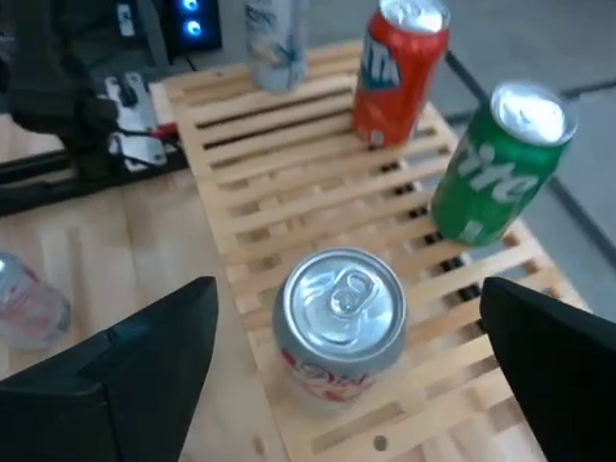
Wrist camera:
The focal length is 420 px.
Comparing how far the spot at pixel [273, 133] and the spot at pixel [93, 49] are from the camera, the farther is the spot at pixel [93, 49].
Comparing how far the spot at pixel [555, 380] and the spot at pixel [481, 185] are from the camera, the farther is the spot at pixel [481, 185].
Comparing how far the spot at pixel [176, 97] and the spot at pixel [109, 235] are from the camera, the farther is the spot at pixel [109, 235].
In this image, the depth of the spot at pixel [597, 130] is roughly 187.4 centimetres.
